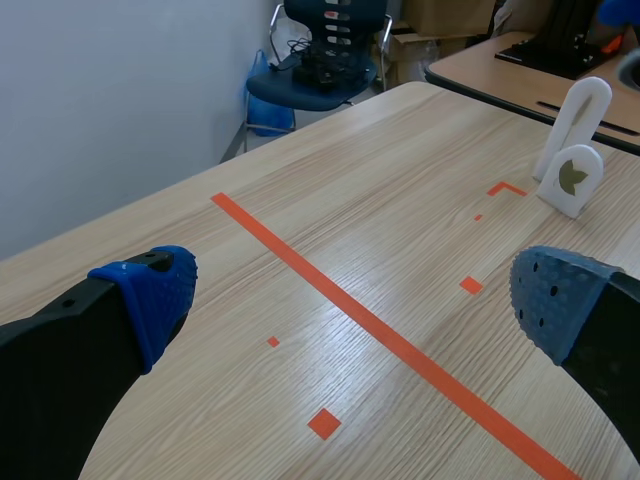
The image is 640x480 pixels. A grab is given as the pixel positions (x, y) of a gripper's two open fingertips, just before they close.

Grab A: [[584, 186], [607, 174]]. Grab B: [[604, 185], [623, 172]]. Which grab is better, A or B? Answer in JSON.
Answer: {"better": "A", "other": "slips"}

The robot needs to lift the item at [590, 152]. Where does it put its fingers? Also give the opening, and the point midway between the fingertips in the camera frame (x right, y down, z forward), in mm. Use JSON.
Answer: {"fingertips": [[543, 154], [611, 185]], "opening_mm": 86, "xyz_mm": [311, -97, 480]}

